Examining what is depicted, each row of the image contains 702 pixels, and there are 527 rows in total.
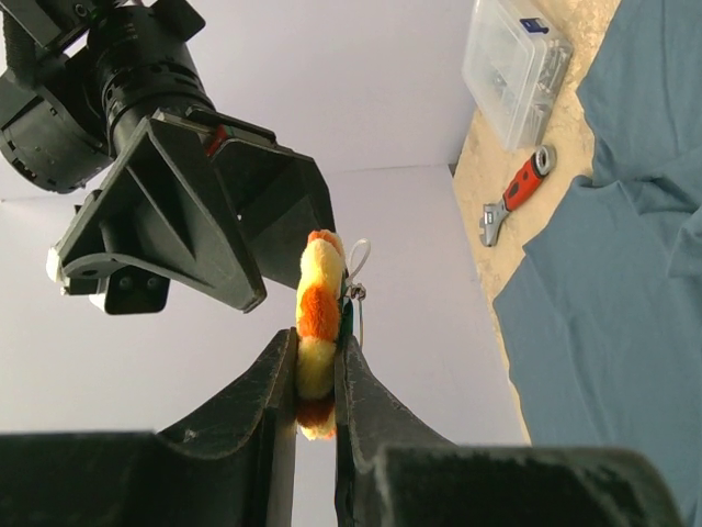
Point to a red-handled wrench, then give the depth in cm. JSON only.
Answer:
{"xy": [520, 192], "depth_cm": 62.1}

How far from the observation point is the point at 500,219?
27.83 inches

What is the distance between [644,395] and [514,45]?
0.392 metres

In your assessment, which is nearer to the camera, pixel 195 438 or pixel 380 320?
pixel 195 438

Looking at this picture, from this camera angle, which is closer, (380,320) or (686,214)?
(686,214)

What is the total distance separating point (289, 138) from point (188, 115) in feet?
2.228

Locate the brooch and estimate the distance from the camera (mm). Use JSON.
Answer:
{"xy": [317, 329], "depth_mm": 130}

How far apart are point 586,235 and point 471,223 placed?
36.4cm

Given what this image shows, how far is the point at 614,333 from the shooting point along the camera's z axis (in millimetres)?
464

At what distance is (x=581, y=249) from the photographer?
0.508 metres

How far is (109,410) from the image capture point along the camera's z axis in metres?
0.726

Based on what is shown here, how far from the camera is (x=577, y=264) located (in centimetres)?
51.9

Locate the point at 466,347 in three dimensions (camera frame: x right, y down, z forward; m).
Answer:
(0.191, 0.139, 0.786)

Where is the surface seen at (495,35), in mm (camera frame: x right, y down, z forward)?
(181, -286, 594)

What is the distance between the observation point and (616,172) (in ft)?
1.440

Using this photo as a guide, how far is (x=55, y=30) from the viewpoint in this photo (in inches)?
9.02

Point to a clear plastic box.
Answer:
[514, 66]

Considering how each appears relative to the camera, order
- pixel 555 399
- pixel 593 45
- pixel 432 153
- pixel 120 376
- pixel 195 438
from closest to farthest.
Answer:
pixel 195 438 → pixel 593 45 → pixel 555 399 → pixel 120 376 → pixel 432 153

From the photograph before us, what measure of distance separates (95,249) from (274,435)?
185 millimetres

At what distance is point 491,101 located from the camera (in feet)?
2.071
